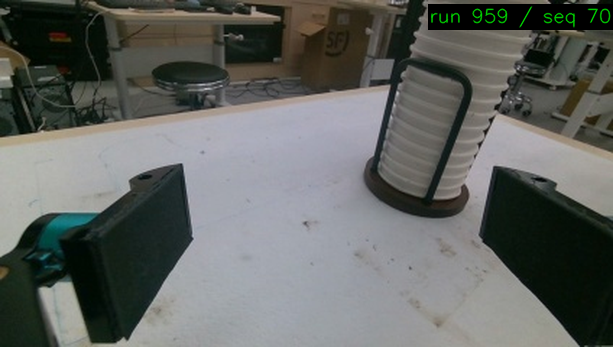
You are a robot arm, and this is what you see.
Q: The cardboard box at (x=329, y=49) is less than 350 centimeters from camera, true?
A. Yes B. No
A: A.
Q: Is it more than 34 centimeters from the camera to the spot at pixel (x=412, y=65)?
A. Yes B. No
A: B.
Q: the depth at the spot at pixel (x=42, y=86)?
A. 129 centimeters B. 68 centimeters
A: A.
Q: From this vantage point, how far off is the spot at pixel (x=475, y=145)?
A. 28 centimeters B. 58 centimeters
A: A.
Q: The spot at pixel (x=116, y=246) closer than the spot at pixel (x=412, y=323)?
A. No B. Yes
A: B.
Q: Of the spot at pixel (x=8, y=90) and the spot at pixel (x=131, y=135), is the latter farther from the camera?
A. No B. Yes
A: A.
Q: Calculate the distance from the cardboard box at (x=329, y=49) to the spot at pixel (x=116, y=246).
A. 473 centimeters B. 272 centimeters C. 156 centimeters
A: B.
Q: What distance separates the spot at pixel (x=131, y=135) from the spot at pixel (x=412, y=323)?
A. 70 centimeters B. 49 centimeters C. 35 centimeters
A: C.
